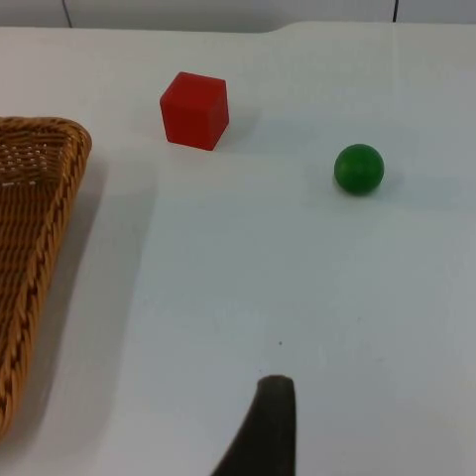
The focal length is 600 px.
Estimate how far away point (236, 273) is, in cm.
48.3
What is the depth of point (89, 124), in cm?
61.2
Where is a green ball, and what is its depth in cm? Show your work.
Position in the image: (360, 170)
Opposite edges: (358, 144), (358, 195)
Span in pixels = 195 - 144 = 51 px
Actual span ≈ 4.4 cm
Depth = focal length · actual span / span in pixels = 600 · 4.4 / 51 = 51.8 cm
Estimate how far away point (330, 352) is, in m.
0.434
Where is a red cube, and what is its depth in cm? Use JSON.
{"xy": [193, 111], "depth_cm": 54.9}
